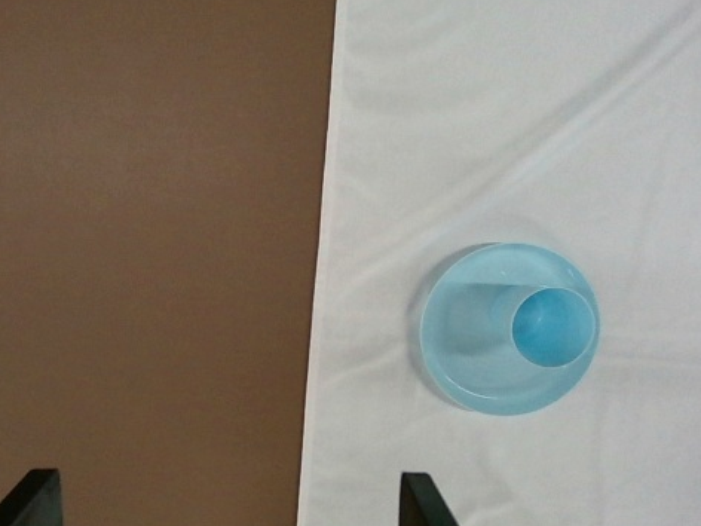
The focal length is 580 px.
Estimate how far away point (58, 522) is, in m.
0.15
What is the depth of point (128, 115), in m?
0.60
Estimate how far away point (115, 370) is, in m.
0.64
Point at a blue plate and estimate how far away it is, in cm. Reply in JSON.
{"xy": [493, 381], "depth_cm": 62.0}
